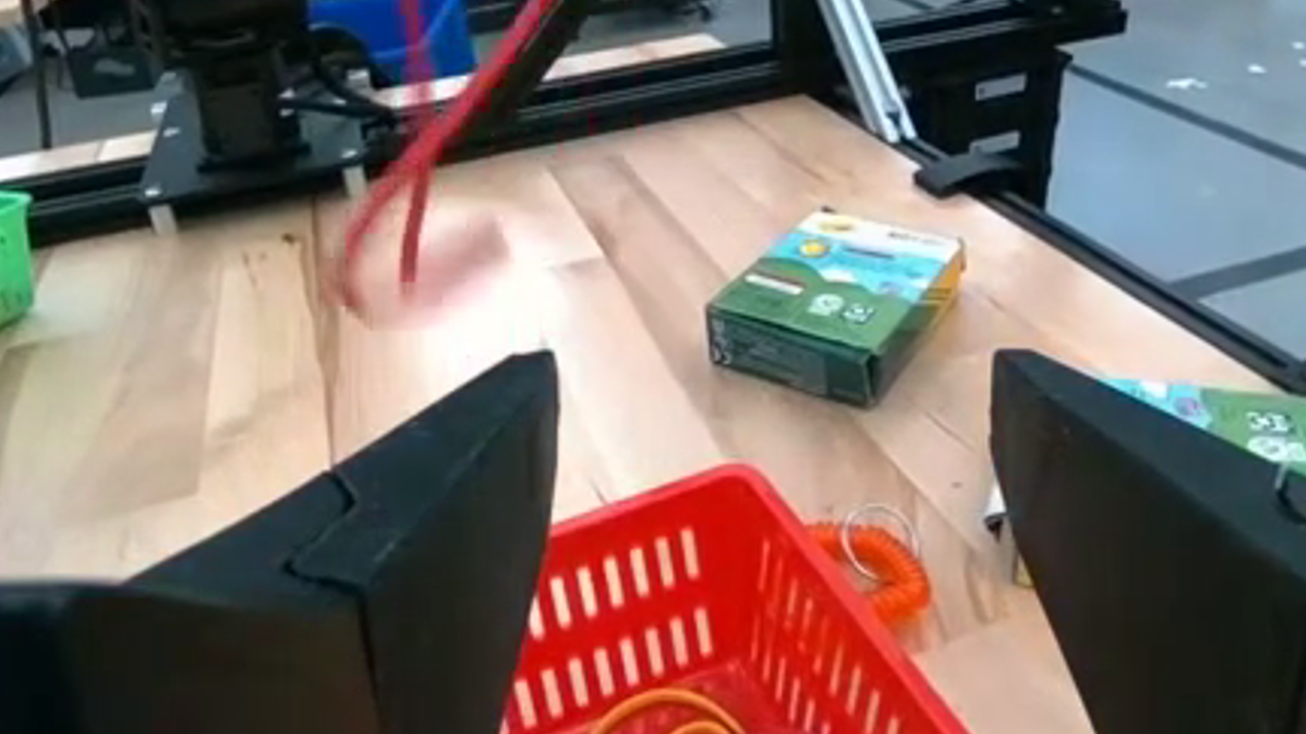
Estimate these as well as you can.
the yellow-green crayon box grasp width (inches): 3
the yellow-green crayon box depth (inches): 15
